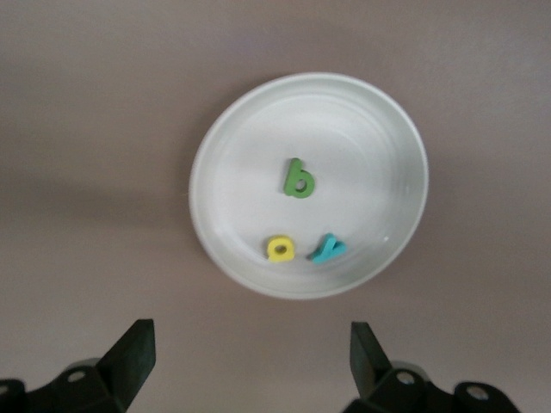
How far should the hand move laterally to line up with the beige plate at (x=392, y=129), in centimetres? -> 10.5 centimetres to the right.
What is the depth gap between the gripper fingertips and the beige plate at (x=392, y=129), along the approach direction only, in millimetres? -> Around 119 millimetres.
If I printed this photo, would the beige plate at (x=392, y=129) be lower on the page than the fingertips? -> No.
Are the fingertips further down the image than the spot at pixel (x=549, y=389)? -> No.
